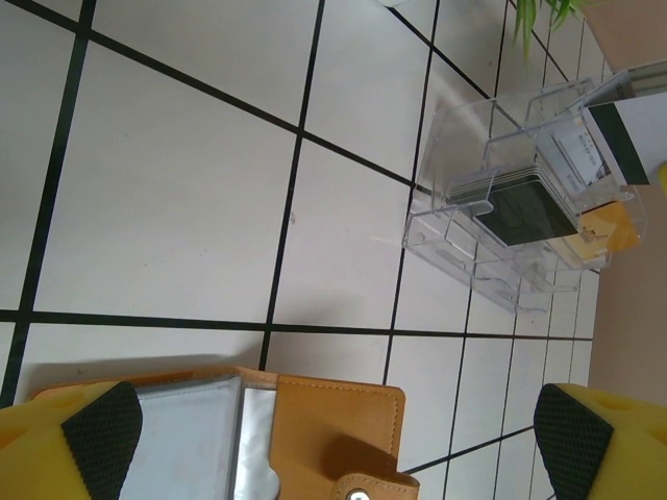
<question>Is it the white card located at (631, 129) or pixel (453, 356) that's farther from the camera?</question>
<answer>pixel (453, 356)</answer>
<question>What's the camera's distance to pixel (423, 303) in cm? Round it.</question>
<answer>30 centimeters</answer>
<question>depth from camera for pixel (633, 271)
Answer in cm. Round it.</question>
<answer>63 centimeters</answer>
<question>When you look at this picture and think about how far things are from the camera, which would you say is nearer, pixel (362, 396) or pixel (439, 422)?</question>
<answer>pixel (362, 396)</answer>
